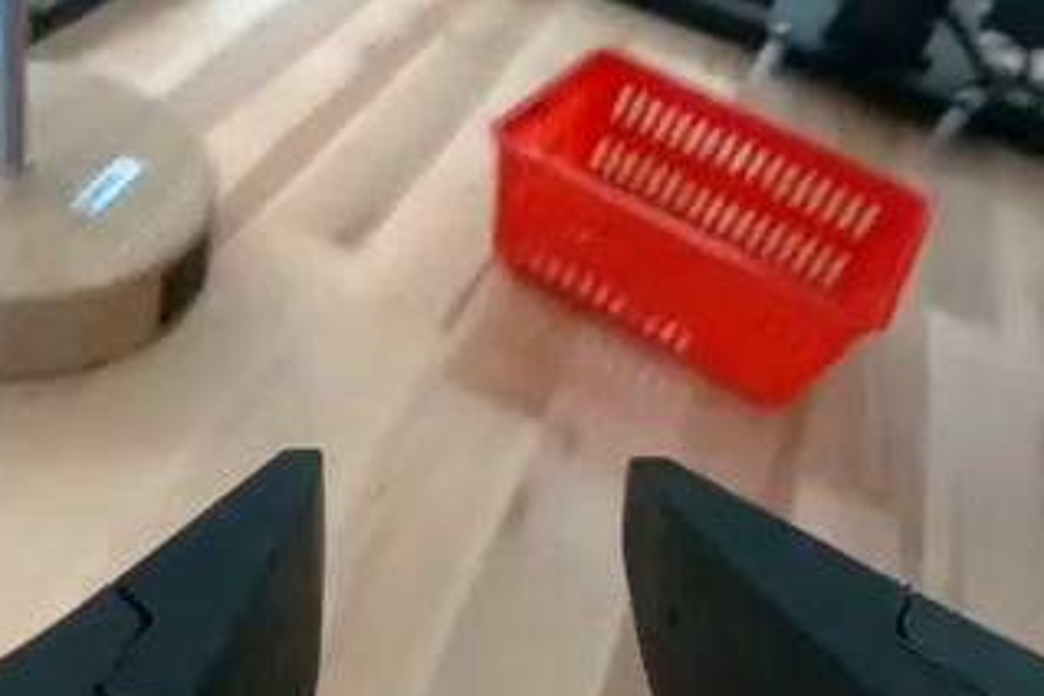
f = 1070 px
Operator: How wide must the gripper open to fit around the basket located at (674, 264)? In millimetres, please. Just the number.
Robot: 153
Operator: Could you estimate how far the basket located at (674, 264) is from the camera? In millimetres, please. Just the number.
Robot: 376
